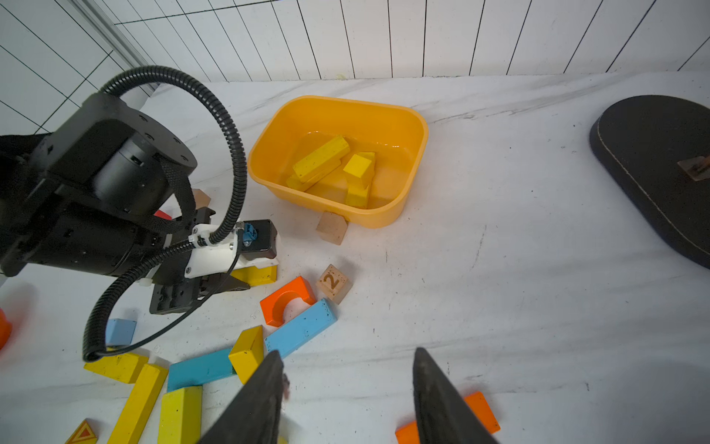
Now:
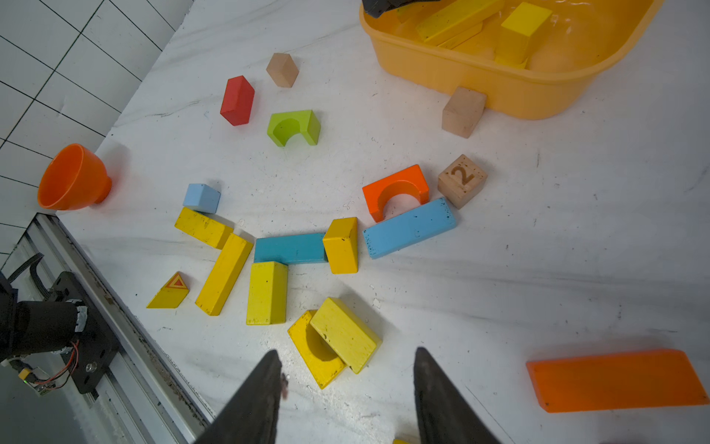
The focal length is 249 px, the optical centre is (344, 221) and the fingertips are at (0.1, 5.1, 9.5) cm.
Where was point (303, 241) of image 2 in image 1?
[214, 359]
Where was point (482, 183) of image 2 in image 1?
[349, 283]
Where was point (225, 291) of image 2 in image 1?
[137, 430]
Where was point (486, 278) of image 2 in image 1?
[362, 360]
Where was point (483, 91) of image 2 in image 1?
[340, 214]
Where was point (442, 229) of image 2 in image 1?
[326, 325]
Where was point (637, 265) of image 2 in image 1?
[453, 328]
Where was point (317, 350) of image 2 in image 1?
out of view
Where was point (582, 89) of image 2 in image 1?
[403, 204]
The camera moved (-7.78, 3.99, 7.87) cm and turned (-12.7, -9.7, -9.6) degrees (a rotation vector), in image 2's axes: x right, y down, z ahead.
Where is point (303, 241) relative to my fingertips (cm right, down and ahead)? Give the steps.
Same point in image 1: (214, 359)
Lens distortion: small
With the camera's turn undone = (214, 359) rotated by (12.7, 9.7, 9.6) degrees = (258, 271)
Shift in x = 258 - 303 = -45 px
Pixels from centre = 258 - 344 = -86 px
Depth = (focal length * move right - pixels from centre * move ahead) / shift = (249 * (-7.78) - (-86) * 7.87) / (-45) = (-1937.22 - (-676.82)) / (-45) = -1260.4 / (-45) = 28.0 cm
Right of the camera = (x - centre x) * depth / focal length = (303 - 344) * 28.0 / 249 = -4.6 cm
Down from the camera = (y - centre y) * depth / focal length = (241 - 221) * 28.0 / 249 = 2.2 cm
Offset = (right, down, depth) - fingertips = (-4.6, 2.2, 28.0) - (0.1, 5.1, 9.5) = (-4.7, -2.9, 18.5) cm
Between the fingers? no
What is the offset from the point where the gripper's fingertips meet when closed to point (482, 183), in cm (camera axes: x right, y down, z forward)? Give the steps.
Same point in image 1: (349, 283)
Lens distortion: small
With the camera's turn undone = (349, 283) rotated by (12.7, 9.7, 9.6) degrees = (385, 231)
Shift in x = 385 - 482 = -97 px
Pixels from centre = 385 - 344 = 41 px
Depth = (focal length * move right - pixels from centre * move ahead) / shift = (249 * (-7.78) - 41 * 7.87) / (-97) = (-1937.22 - 322.67) / (-97) = -2259.89 / (-97) = 23.3 cm
Right of the camera ~ 12.9 cm
Down from the camera ~ -3.3 cm
Offset = (right, down, depth) - fingertips = (12.9, -3.3, 23.3) - (0.1, 5.1, 9.5) = (12.8, -8.4, 13.8) cm
Between the fingers? no
